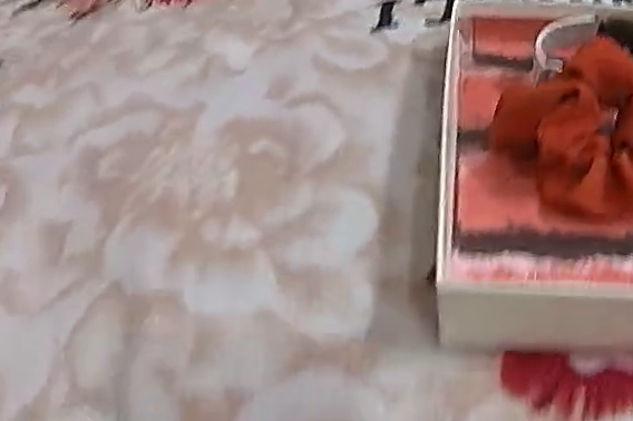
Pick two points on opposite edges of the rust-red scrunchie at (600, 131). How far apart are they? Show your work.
Real size ≈ 7.1 cm
Opposite edges: (553, 77), (629, 214)
Size in pixels = √((629 − 553)² + (214 − 77)²) = 157 px
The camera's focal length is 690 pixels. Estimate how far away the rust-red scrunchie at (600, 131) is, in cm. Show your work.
Depth = focal length × real size / size in pixels = 690 × 7.1 / 157 = 31.2 cm
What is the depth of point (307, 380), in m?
0.25
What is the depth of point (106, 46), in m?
0.46
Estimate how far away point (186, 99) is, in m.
0.39
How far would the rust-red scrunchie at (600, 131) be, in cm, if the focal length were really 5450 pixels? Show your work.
Depth = focal length × real size / size in pixels = 5450 × 7.1 / 157 = 246.5 cm
